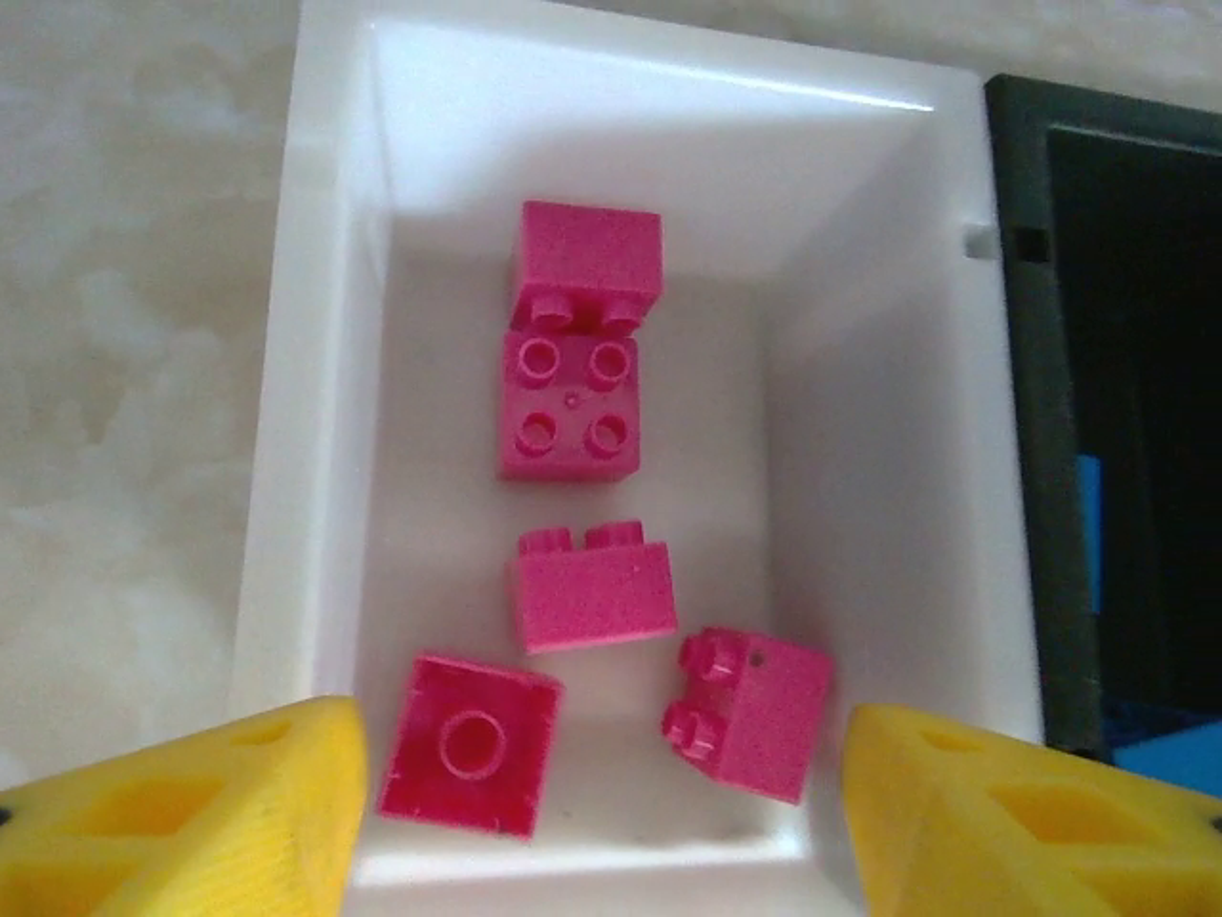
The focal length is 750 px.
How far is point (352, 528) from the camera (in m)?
0.140
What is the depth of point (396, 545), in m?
0.177
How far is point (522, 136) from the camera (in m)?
0.146
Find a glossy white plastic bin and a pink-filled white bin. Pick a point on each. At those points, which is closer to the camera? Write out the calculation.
Glossy white plastic bin: at (631, 96), depth ≈ 13.5 cm
Pink-filled white bin: at (325, 383), depth ≈ 10.6 cm
Comparison: 10.6 < 13.5
Closer to the camera: pink-filled white bin
